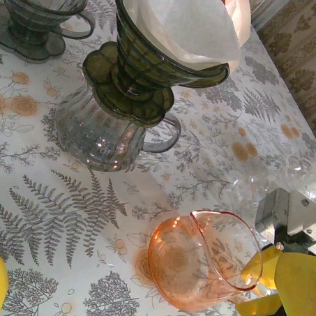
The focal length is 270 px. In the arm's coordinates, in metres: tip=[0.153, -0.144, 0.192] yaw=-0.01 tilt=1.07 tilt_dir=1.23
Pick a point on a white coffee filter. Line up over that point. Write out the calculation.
White coffee filter: at (182, 28)
Where the gripper would land: (30, 303)
Error right in the picture ≈ 0.061 m
Error up in the picture ≈ 0.212 m
Picture right, in the arm's axes = (cos(yaw), sin(yaw)) = (cos(-0.01), sin(-0.01)) = (1.000, -0.010)
Picture up, in the arm's axes = (-sin(yaw), cos(yaw)) = (0.010, 1.000)
Move = error right × picture right + error up × picture up = 0.061 × (1.000, -0.010) + 0.212 × (0.010, 1.000) = (0.063, 0.211) m
New position = tip + move = (0.153, -0.144) + (0.063, 0.211) = (0.216, 0.067) m
Distance to move = √(0.063² + 0.211²) = 0.220 m
Lined up to begin with (within 0.02 m)? 0.220 ≥ 0.02, so no
